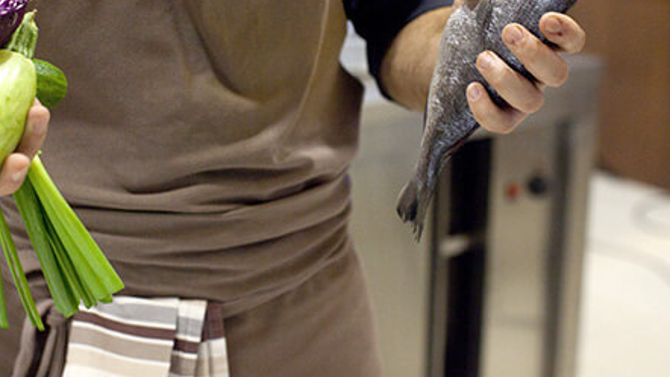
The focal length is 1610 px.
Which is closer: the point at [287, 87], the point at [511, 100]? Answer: the point at [511, 100]
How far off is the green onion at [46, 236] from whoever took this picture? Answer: 1.24 m
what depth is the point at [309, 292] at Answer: 1.61 m
